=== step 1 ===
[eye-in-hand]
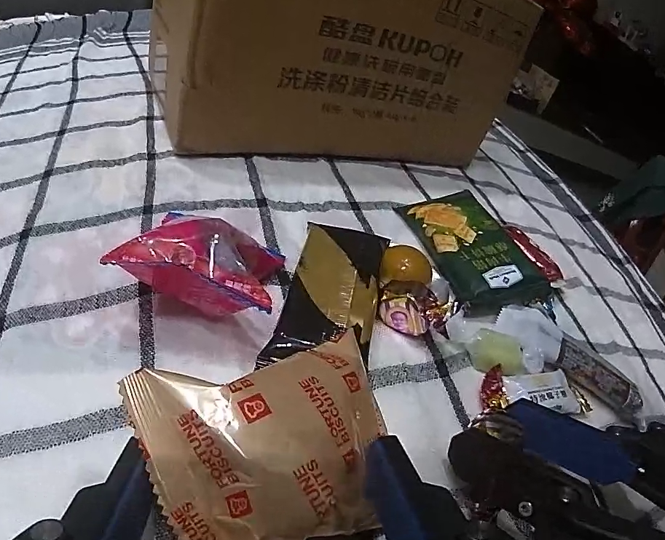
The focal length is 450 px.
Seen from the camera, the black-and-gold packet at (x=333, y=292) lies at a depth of 179 mm.
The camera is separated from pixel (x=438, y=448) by 155 mm.
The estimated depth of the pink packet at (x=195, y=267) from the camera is 139 mm.
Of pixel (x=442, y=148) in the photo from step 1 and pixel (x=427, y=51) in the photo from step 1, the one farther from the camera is pixel (x=442, y=148) in the photo from step 1.
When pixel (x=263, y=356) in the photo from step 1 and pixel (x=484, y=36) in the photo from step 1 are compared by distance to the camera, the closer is pixel (x=263, y=356) in the photo from step 1.
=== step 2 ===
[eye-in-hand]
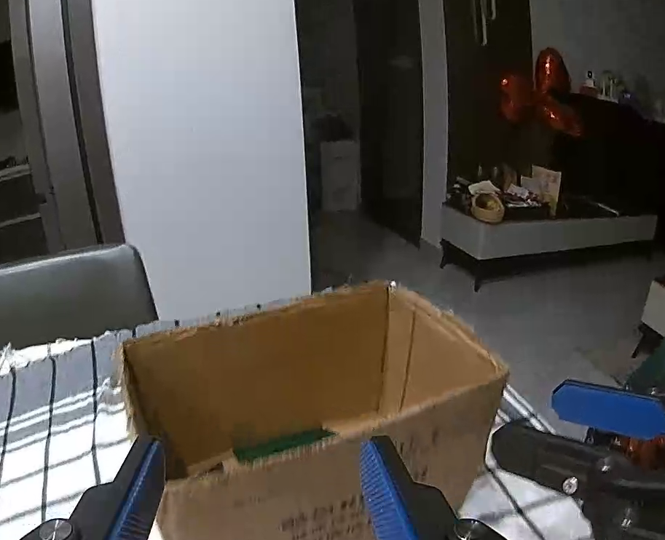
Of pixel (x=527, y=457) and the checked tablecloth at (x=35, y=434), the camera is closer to pixel (x=527, y=457).
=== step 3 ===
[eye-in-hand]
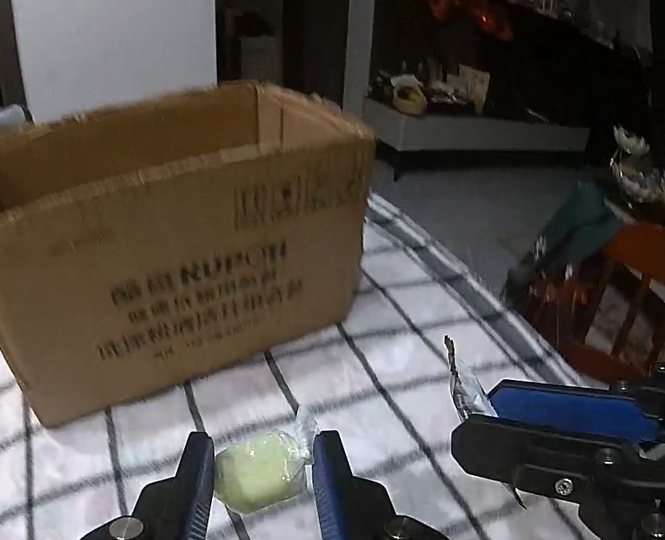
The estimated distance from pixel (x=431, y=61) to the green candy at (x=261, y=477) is 2787 mm.
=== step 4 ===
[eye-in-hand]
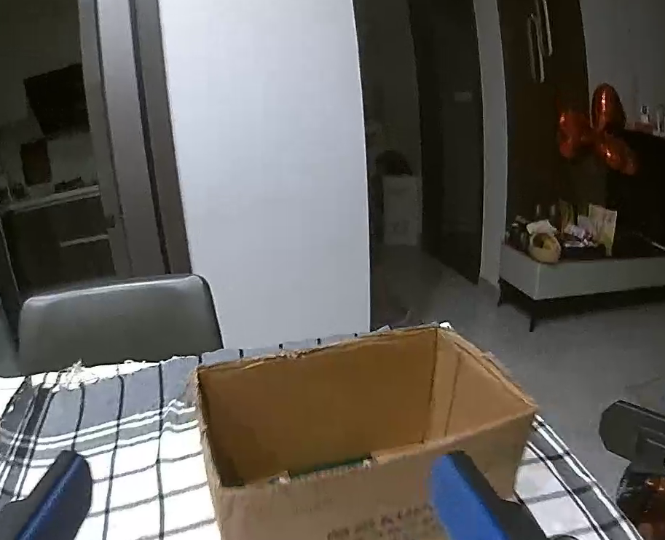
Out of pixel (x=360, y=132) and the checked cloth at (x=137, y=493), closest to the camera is the checked cloth at (x=137, y=493).
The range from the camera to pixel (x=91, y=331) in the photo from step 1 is 146 mm.
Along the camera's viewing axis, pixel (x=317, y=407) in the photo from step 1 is 109 mm out.
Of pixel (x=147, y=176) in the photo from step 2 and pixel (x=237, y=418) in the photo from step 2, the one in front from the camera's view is pixel (x=237, y=418) in the photo from step 2.
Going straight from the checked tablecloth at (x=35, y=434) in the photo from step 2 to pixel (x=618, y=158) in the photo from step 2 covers 3562 mm.
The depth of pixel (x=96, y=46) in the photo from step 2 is 1052 mm.
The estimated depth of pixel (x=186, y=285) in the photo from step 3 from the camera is 233 mm.
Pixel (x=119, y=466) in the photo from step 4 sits 431 mm from the camera.
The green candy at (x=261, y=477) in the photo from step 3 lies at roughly 109 mm from the camera.
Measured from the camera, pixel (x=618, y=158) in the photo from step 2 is 2747 mm away.
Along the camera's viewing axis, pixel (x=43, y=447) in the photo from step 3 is 219 mm out.
